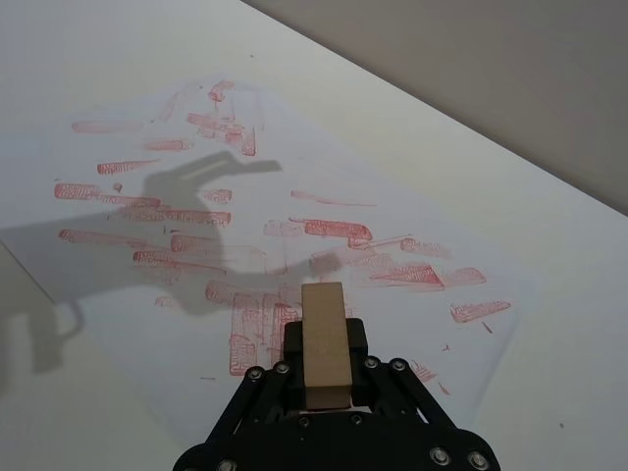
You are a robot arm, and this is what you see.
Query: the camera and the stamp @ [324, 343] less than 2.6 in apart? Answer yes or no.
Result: no
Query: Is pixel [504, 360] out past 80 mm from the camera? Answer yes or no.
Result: yes
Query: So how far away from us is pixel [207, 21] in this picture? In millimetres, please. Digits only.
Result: 329
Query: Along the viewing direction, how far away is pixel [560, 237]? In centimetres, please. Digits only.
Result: 25.0
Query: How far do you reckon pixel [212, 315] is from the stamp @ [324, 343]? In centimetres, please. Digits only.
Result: 5.9
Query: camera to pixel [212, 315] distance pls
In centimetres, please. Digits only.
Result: 17.8
